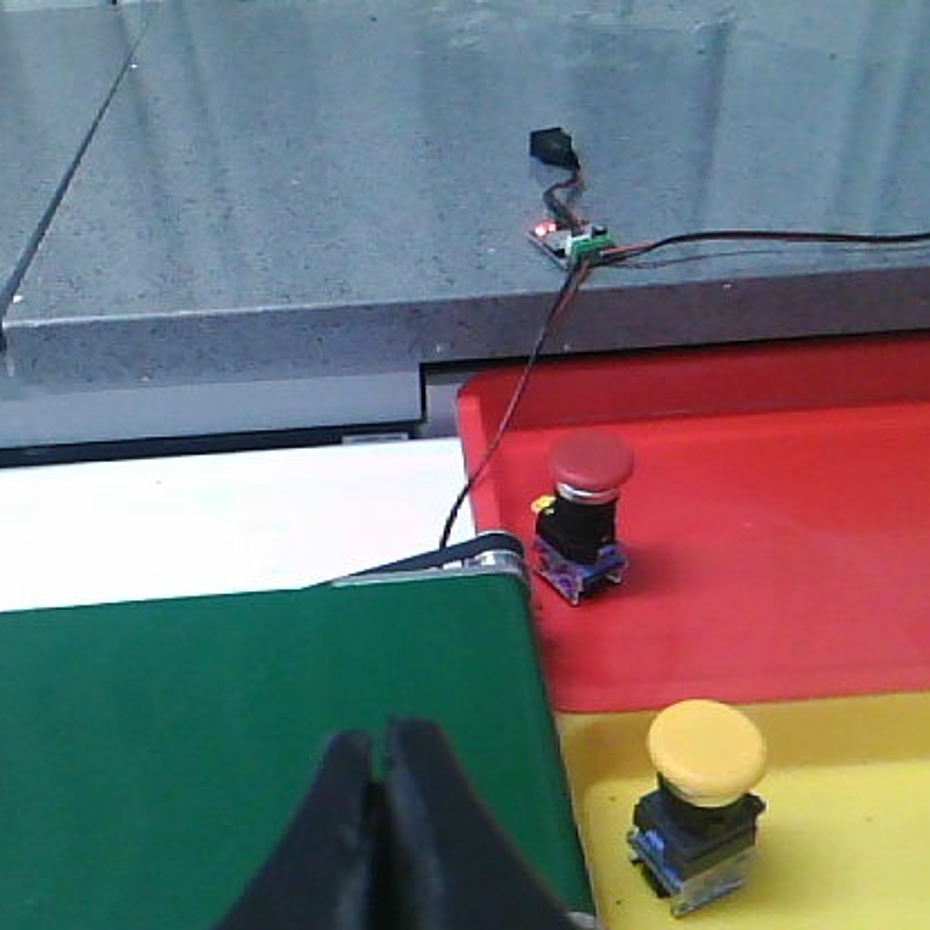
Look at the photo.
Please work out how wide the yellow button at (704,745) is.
36 millimeters.

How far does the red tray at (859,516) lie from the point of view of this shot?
553 millimeters.

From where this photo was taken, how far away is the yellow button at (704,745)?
361 millimeters.

